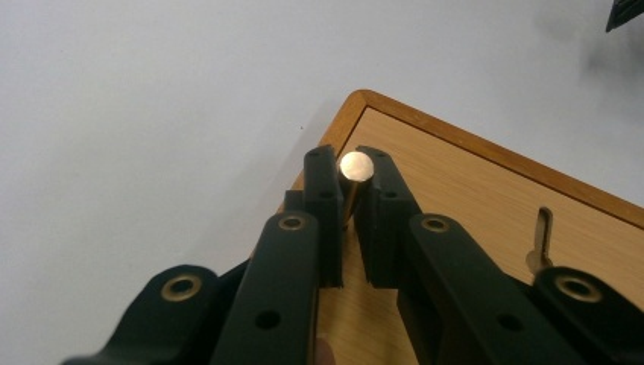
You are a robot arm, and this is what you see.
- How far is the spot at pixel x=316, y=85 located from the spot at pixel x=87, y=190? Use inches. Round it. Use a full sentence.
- The vector from the spot at pixel x=316, y=85 to the spot at pixel x=87, y=190 has a length of 4in.
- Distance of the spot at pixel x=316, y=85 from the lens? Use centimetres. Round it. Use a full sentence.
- In camera coordinates, the spot at pixel x=316, y=85 has a depth of 17cm.
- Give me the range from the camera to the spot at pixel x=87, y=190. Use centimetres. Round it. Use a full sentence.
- From where the picture was taken, the spot at pixel x=87, y=190 is about 13cm away.
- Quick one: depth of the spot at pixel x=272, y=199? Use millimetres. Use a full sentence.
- From the viewpoint of this photo, the spot at pixel x=272, y=199 is 136mm away.
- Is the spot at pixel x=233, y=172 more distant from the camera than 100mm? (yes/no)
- Yes.
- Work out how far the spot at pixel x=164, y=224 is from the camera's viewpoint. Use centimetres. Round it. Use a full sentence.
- The distance from the camera to the spot at pixel x=164, y=224 is 13cm.
